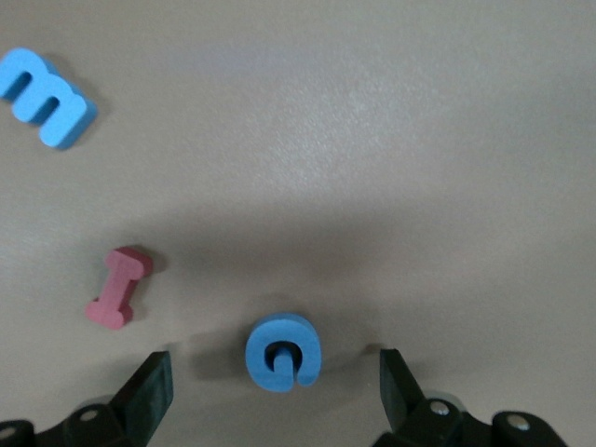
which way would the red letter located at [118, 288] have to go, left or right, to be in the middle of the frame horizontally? right
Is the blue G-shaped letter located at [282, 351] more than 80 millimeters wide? no
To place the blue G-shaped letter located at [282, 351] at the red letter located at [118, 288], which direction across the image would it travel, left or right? left
